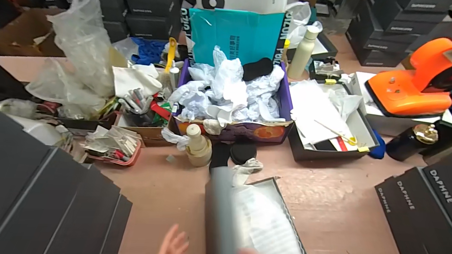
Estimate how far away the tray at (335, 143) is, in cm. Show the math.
Opposite edges: (288, 140), (377, 140)
Real size ≈ 34.5 cm
Apparent size = 377 - 288 = 89 px
Focal length ≈ 200 px
Distance = focal length * real size / apparent size = 200 * 34.5 / 89 = 77.5 cm
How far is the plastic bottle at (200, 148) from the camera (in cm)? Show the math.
Opposite edges: (197, 124), (196, 166)
Real size ≈ 13.6 cm
Apparent size = sqrt((197 - 196)^2 + (166 - 124)^2) = 42 px
Distance = focal length * real size / apparent size = 200 * 13.6 / 42 = 64.8 cm
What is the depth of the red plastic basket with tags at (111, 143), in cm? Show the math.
Opposite edges: (85, 137), (139, 153)
Real size ≈ 19.8 cm
Apparent size = sqrt((139 - 85)^2 + (153 - 137)^2) = 56 px
Distance = focal length * real size / apparent size = 200 * 19.8 / 56 = 70.7 cm
